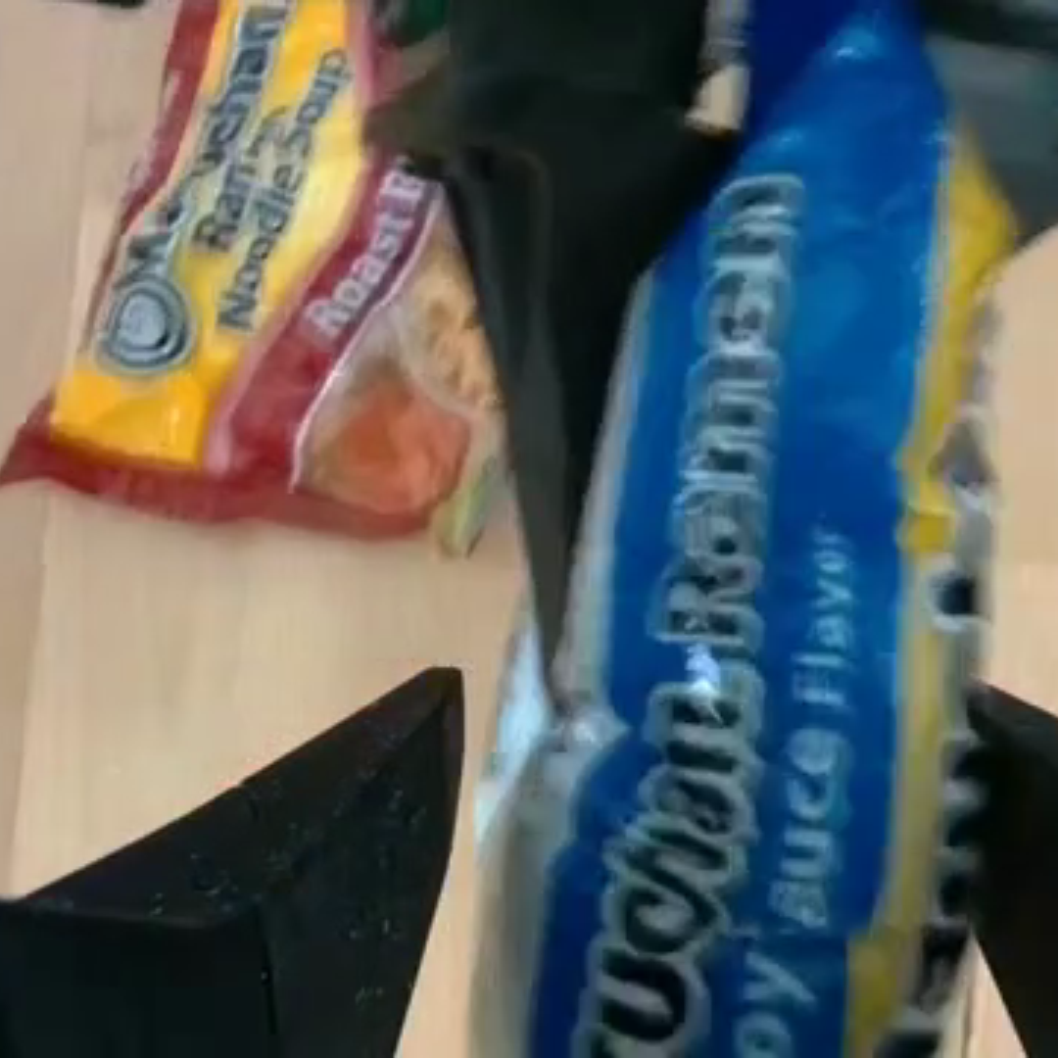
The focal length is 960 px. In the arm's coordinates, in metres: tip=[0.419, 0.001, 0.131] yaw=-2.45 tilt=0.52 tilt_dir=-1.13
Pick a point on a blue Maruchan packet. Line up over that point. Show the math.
Blue Maruchan packet: at (730, 865)
Spot straight below the gripper: (687, 704)
Error right in the image ~ -0.003 m
Error up in the image ~ -0.013 m
Image right, in the arm's axes = (cos(yaw), sin(yaw)) = (cos(-2.45), sin(-2.45)) = (-0.770, -0.638)
Image up, in the arm's axes = (-sin(yaw), cos(yaw)) = (0.638, -0.770)
Move = error right * image right + error up * image up = -0.003 * (-0.770, -0.638) + (-0.013) * (0.638, -0.770) = (-0.006, 0.012) m
Goal = tip + move = (0.419, 0.001) + (-0.006, 0.012) = (0.413, 0.013) m
Length of the move = sqrt((-0.006)**2 + 0.012**2) = 0.013 m
Lined up before moving (within 0.02 m)? 0.013 < 0.02, so yes
